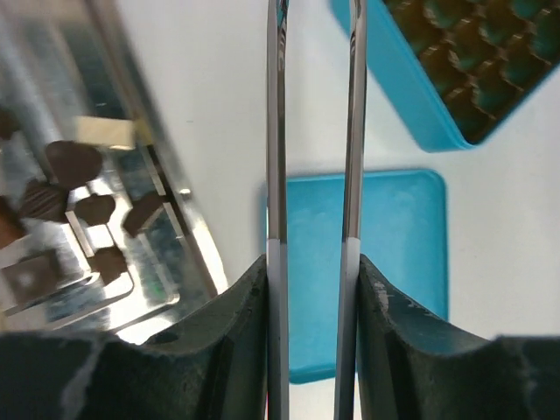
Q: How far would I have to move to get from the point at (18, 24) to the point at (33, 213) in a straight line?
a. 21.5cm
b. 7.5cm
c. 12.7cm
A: c.
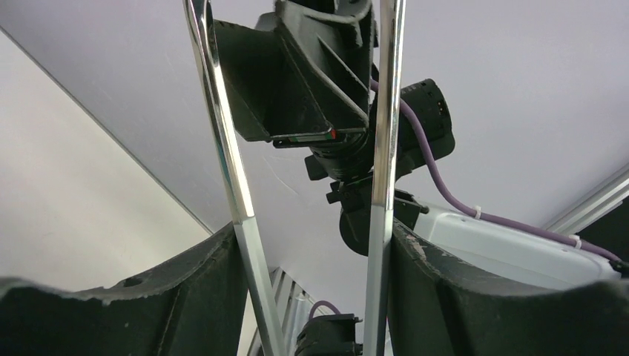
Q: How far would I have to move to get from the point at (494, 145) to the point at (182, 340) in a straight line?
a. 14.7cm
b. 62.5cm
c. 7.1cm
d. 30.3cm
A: b.
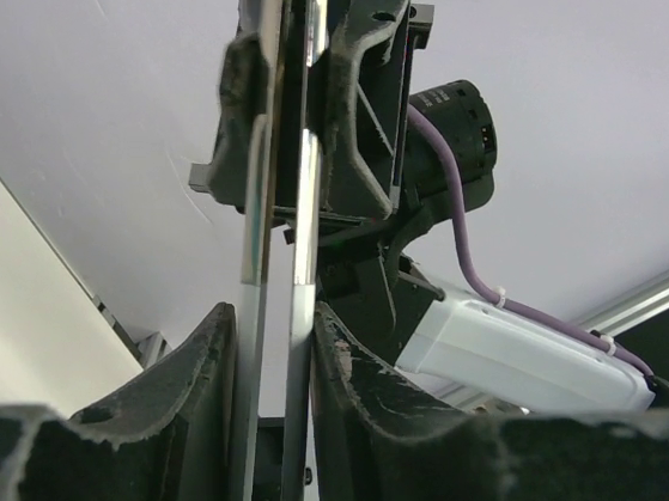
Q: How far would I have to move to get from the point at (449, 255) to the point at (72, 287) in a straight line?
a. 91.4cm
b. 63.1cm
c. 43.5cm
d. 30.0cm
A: c.
